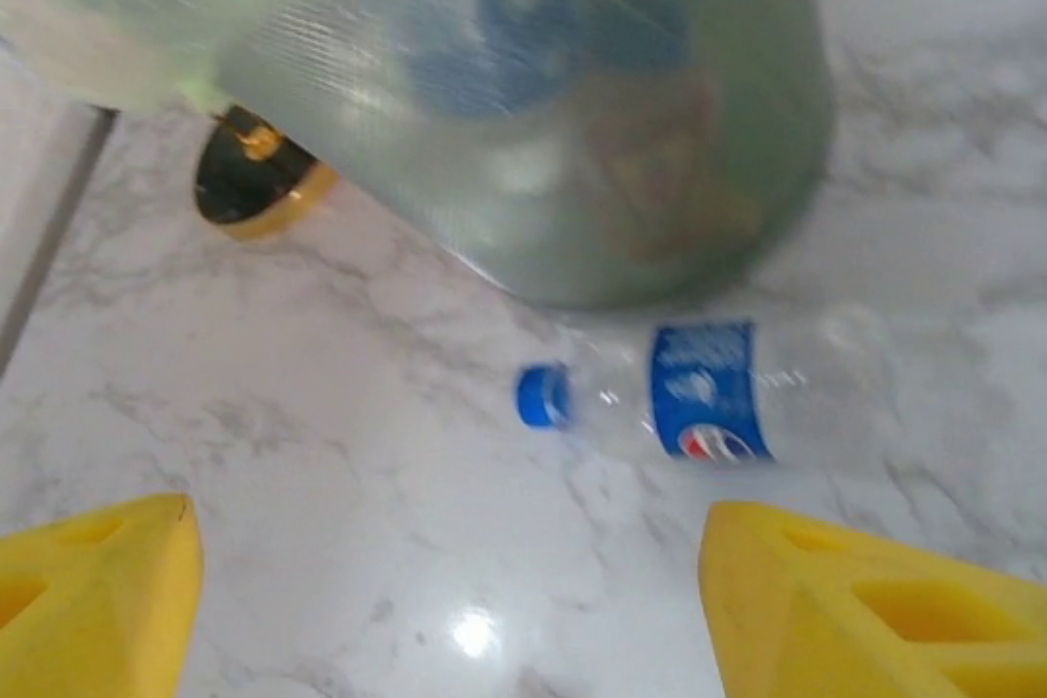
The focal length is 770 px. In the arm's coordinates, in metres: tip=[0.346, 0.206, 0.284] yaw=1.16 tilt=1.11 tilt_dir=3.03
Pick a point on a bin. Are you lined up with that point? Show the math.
Bin: at (583, 84)
Where the gripper would land if lowered vertically: (821, 692)
Gap right in the image ≈ 0.000 m
Gap up in the image ≈ 0.148 m
Image right, in the arm's axes = (cos(yaw), sin(yaw)) = (cos(1.16), sin(1.16)) = (0.399, 0.917)
Image up, in the arm's axes = (-sin(yaw), cos(yaw)) = (-0.917, 0.399)
Move = gap right × image right + gap up × image up = 0.000 × (0.399, 0.917) + 0.148 × (-0.917, 0.399) = (-0.136, 0.059) m
Goal = tip + move = (0.346, 0.206) + (-0.136, 0.059) = (0.210, 0.265) m
Distance to move = √((-0.136)² + 0.059²) = 0.148 m
Lined up (within 0.02 m)? 0.148 ≥ 0.02, so no
